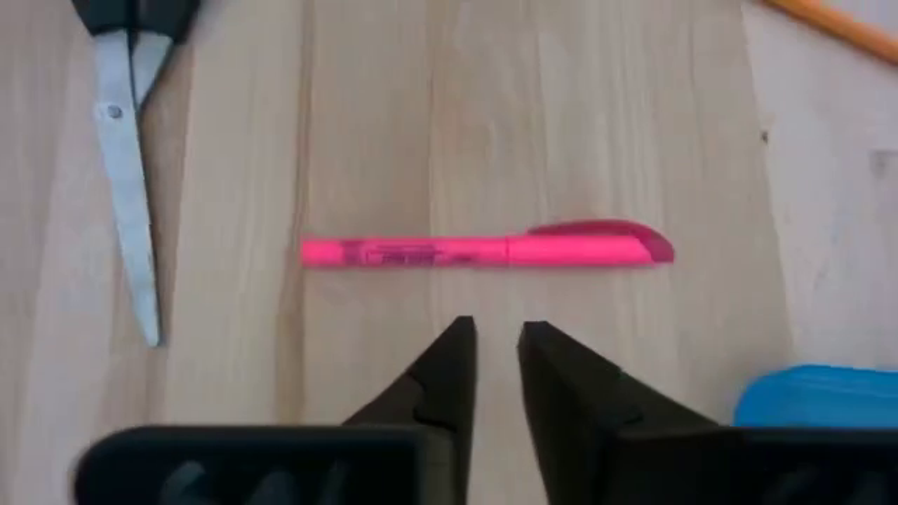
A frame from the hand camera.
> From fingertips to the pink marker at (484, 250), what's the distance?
6.8 cm.
